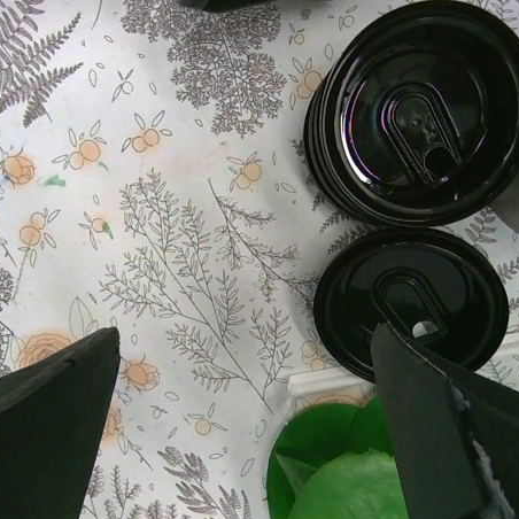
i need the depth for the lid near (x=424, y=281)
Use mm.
228 millimetres
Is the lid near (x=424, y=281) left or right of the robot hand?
right
